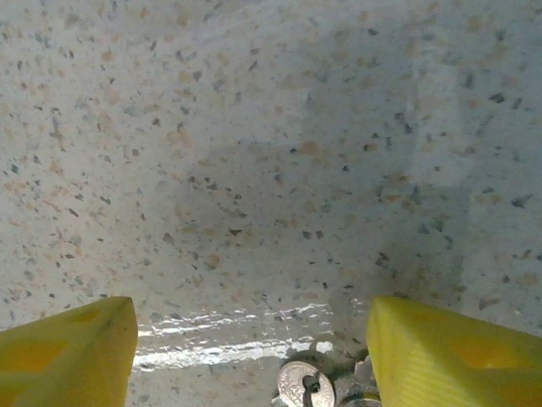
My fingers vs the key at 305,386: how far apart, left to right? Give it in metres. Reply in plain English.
Roughly 0.016 m to the right for the key at 305,386.
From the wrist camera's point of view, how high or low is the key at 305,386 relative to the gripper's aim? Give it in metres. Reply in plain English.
0.031 m down in the tool frame.
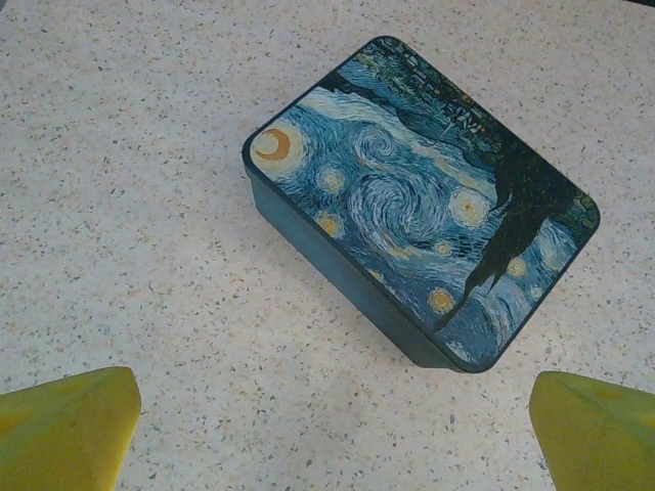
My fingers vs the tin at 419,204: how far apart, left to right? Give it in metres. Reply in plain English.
Roughly 0.046 m to the right for the tin at 419,204.
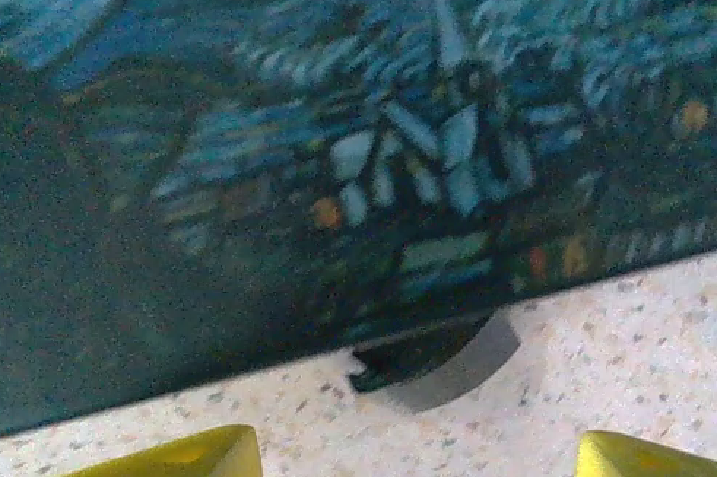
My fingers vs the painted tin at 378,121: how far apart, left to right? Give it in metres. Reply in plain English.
Roughly 0.004 m to the left for the painted tin at 378,121.
